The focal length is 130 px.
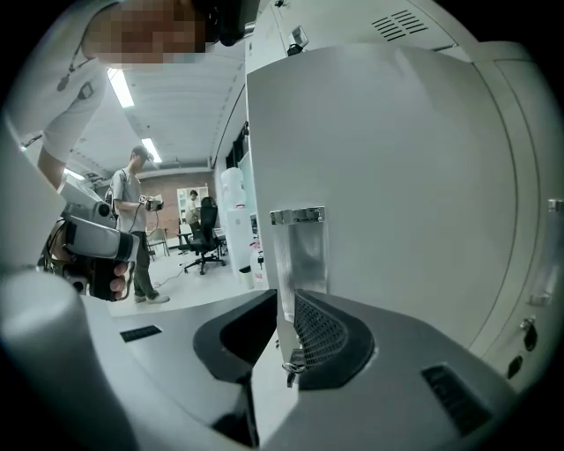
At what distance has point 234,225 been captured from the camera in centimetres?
140.6

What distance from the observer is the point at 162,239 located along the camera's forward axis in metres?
3.134

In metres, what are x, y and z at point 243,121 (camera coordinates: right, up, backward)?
(-0.750, 1.998, -2.119)

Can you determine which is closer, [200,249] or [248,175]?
[200,249]

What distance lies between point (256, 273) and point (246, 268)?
0.876 feet

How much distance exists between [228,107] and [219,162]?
1.881 m

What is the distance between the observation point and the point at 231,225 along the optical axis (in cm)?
139.4

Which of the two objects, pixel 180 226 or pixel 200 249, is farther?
pixel 180 226

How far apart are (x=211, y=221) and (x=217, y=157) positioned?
8.515 ft

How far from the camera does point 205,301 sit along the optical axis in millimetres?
1178

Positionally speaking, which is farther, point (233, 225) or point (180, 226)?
point (180, 226)

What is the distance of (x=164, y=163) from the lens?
3106 millimetres

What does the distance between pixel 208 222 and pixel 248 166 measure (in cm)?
135.2

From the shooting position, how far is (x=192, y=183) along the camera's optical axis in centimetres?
380.4

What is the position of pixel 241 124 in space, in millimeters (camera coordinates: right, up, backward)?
(-824, 2005, -2194)

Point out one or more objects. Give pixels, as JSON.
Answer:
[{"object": "recessed metal handle", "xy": [300, 252]}, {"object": "open locker door", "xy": [397, 167]}]

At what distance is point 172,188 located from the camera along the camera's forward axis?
3477mm

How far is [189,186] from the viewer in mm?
3748
